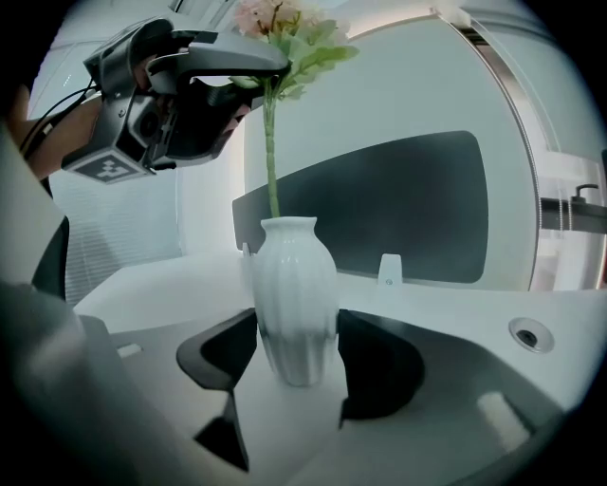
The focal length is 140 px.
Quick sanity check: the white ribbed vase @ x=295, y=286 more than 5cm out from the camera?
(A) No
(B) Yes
B
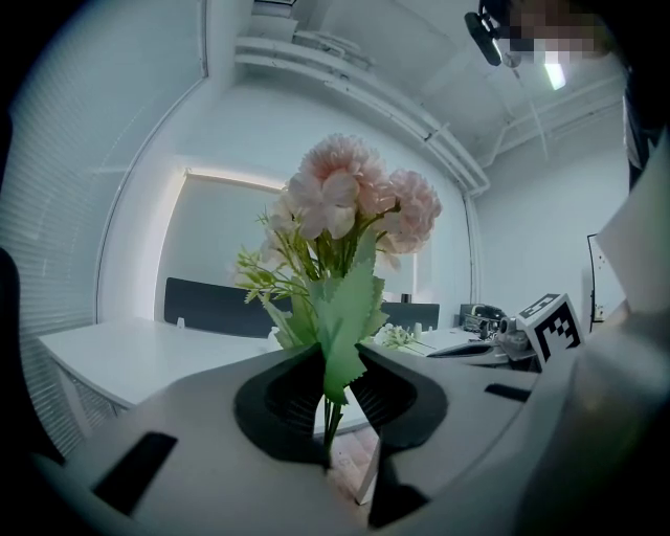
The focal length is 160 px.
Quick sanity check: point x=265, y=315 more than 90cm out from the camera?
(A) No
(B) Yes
A
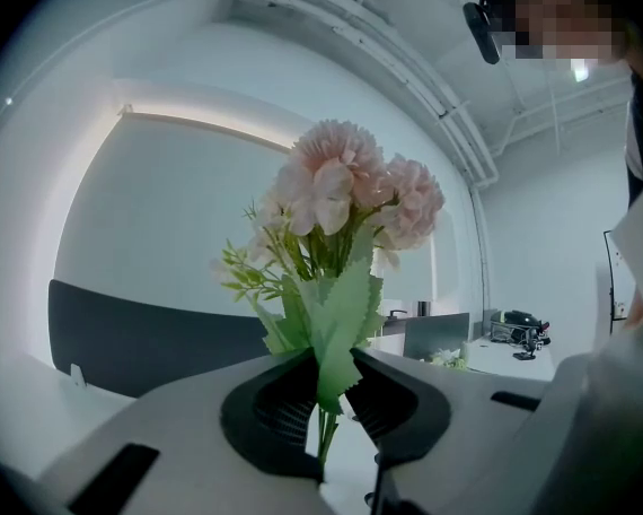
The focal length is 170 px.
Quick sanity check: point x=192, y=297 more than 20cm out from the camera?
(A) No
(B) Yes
B
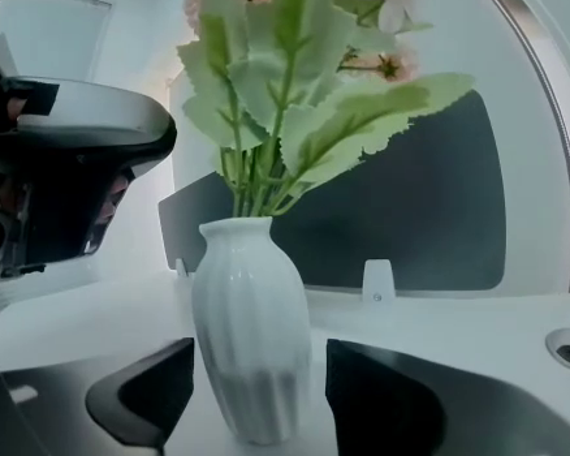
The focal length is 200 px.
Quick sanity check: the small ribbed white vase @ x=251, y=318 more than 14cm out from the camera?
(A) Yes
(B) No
B
